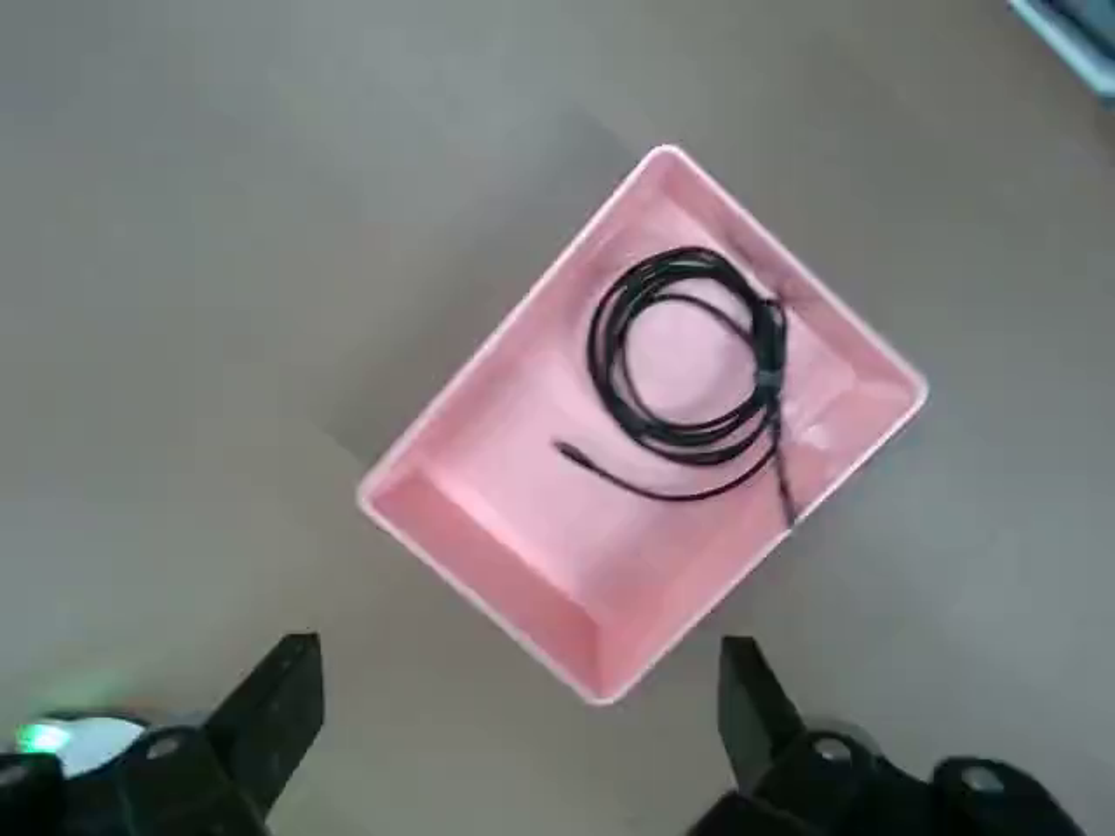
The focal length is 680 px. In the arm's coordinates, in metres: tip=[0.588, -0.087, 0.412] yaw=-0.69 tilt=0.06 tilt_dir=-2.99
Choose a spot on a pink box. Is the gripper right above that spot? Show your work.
Pink box: at (598, 573)
Going straight down, the gripper lands at: (579, 403)
Offset right in the picture ≈ 0.016 m
Offset up in the picture ≈ -0.149 m
Picture right, in the arm's axes = (cos(yaw), sin(yaw)) = (cos(-0.69), sin(-0.69)) = (0.771, -0.637)
Picture up, in the arm's axes = (-sin(yaw), cos(yaw)) = (0.637, 0.771)
Move = offset right · picture right + offset up · picture up = 0.016 · (0.771, -0.637) + (-0.149) · (0.637, 0.771) = (-0.083, -0.125) m
Goal = tip + move = (0.588, -0.087) + (-0.083, -0.125) = (0.505, -0.212) m
Length of the move = √((-0.083)² + (-0.125)²) = 0.150 m
Lined up (within 0.02 m)? 0.150 ≥ 0.02, so no
